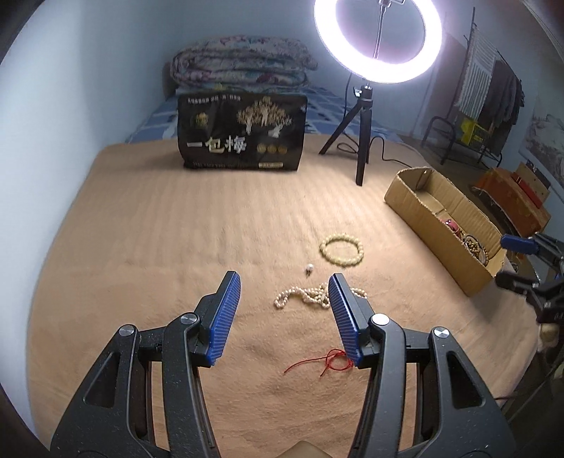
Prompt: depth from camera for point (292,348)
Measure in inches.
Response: 7.5 in

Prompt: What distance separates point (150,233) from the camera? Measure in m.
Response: 0.264 m

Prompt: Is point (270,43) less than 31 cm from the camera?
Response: Nope

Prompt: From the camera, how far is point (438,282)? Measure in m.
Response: 0.262 m

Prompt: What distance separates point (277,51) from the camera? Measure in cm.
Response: 79.9 cm

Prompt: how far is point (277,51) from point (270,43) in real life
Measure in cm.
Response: 5.7 cm

